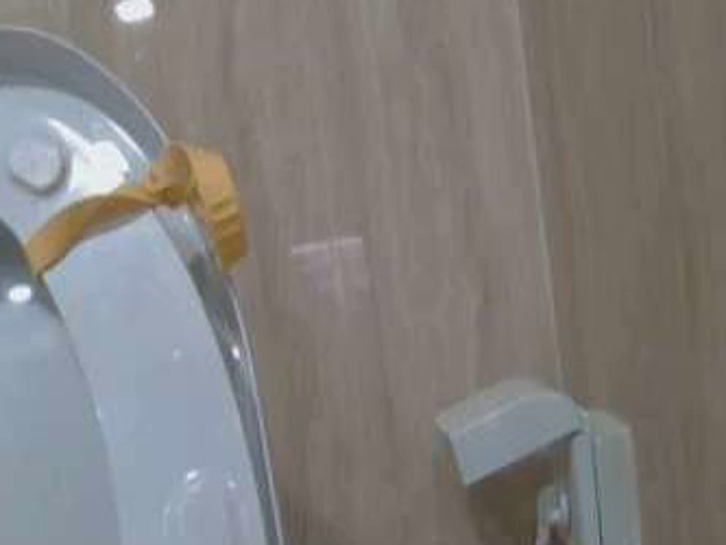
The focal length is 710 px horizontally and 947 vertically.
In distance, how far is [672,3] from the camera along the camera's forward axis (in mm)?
499

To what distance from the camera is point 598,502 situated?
0.570 meters

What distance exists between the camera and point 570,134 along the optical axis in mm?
670

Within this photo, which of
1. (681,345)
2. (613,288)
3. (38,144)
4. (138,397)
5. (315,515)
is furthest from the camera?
(315,515)

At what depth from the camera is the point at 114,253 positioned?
0.418m

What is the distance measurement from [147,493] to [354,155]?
0.412 m

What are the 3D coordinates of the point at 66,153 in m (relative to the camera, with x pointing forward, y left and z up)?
(0.441, 0.185, 0.055)

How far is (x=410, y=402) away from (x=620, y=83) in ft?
0.947

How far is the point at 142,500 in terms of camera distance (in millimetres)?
375

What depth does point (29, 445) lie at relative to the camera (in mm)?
441

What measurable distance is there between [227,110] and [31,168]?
31.0cm

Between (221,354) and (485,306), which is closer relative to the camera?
(221,354)

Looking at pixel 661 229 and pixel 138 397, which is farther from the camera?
pixel 661 229

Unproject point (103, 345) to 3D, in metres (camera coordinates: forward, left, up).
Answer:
(0.403, 0.151, -0.032)

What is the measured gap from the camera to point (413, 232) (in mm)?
725

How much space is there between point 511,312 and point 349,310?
162 millimetres

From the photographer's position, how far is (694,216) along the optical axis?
1.596 feet

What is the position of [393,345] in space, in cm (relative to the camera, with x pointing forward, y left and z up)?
(71.3, -3.0, -5.6)

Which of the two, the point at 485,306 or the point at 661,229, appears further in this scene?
the point at 485,306

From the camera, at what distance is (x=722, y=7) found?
0.446 meters

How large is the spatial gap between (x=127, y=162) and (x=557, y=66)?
416 mm

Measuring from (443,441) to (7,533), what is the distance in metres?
0.412

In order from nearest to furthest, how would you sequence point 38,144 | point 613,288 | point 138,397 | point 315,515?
1. point 138,397
2. point 38,144
3. point 613,288
4. point 315,515
